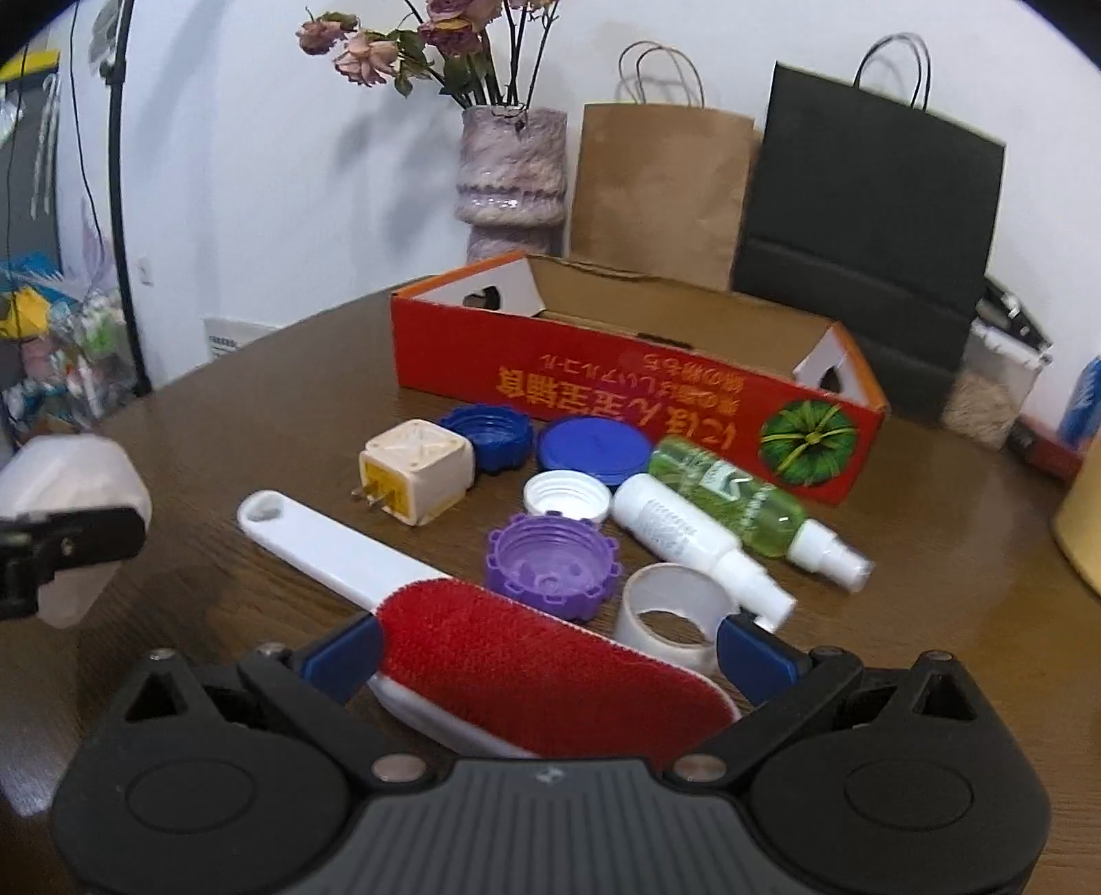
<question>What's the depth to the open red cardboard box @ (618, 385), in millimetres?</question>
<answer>303mm</answer>
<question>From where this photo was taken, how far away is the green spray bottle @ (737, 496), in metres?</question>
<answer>0.242m</answer>
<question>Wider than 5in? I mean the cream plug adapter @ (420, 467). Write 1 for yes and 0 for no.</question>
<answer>0</answer>
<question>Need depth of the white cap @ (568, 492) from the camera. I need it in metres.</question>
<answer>0.249m</answer>
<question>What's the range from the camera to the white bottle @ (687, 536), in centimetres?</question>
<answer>21.8cm</answer>
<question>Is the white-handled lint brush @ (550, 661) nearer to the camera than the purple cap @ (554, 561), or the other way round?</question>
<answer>the white-handled lint brush</answer>
